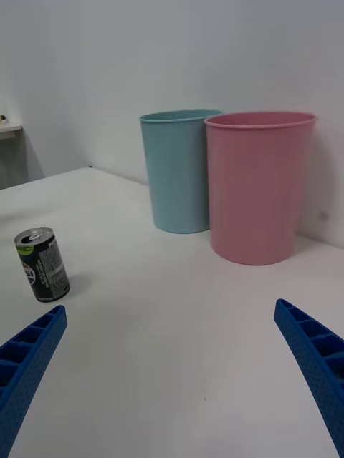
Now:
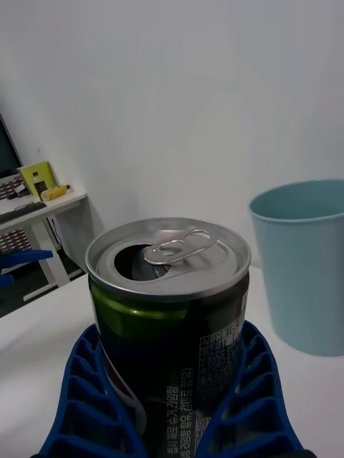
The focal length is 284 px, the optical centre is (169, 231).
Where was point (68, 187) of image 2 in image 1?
[3, 117]
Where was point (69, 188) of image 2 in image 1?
[5, 119]
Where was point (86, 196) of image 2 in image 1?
[21, 128]
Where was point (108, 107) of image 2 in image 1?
[48, 32]
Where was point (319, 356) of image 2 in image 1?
[177, 234]
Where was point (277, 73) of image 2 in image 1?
[179, 19]
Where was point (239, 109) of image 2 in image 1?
[152, 47]
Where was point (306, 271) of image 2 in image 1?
[168, 162]
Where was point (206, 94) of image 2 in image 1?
[130, 30]
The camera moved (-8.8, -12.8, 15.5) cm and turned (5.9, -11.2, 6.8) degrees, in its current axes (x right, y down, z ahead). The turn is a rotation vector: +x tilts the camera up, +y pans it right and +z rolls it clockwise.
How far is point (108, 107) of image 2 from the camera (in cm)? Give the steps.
In image 1: (48, 32)
Lens distortion: too large to triangulate
Depth ≈ 96.8 cm
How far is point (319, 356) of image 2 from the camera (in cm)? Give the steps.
In image 1: (177, 234)
Lens distortion: small
Corrected for the turn = (177, 234) rotated by (-5.9, 11.2, -6.8) degrees = (236, 259)
Disparity in y = 259 - 356 = -97 px
Pixels from centre = 259 - 231 = 28 px
Depth = (focal length * move down - pixels from centre * move ahead) / disparity = (284 * (-12.8) - 28 * 15.5) / (-97) = (-3635.2 - 434) / (-97) = -4069.2 / (-97) = 42.0 cm
